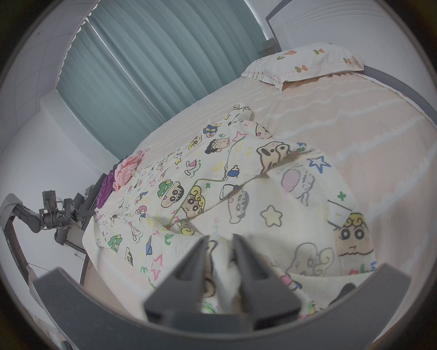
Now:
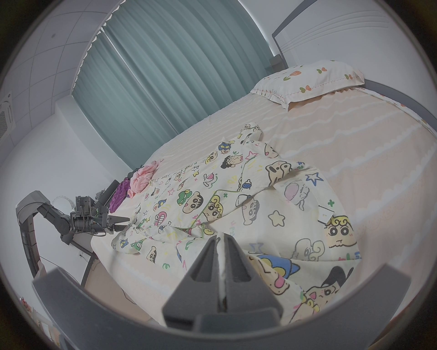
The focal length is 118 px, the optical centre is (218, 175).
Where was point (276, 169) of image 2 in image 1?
[270, 152]
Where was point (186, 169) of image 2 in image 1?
[168, 156]
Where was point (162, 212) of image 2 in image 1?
[143, 206]
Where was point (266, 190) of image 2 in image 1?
[257, 178]
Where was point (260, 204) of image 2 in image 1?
[250, 196]
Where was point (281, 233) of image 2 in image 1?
[277, 235]
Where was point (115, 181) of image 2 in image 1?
[103, 175]
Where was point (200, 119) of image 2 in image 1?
[189, 105]
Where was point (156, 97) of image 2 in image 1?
[142, 84]
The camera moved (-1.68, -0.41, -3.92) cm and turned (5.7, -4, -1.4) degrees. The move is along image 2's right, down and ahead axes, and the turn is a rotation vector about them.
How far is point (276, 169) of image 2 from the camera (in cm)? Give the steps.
Match in image 1: (270, 152)
Lens distortion: small
Without the rotation = (270, 152) rotated by (-5.7, 4, 1.4) degrees = (280, 165)
Shift in x = 280 − 276 = 4 px, too small to triangulate
Depth ≈ 16.6 cm
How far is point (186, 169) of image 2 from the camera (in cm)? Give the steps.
Match in image 1: (168, 156)
Lens distortion: small
Without the rotation = (168, 156) rotated by (-5.7, 4, 1.4) degrees = (178, 167)
Shift in x = 178 − 186 = -8 px, too small to triangulate
Depth ≈ 40.4 cm
